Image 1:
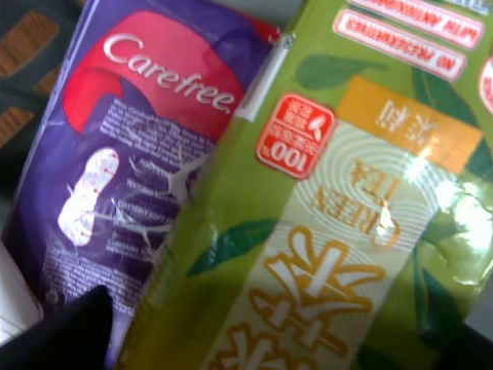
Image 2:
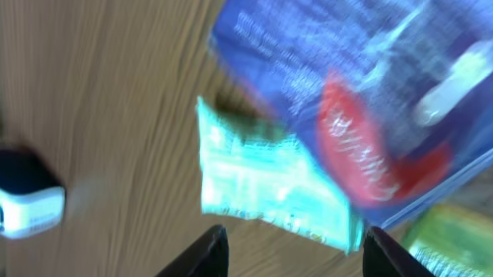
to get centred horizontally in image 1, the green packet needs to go left.
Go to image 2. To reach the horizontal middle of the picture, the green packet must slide left.
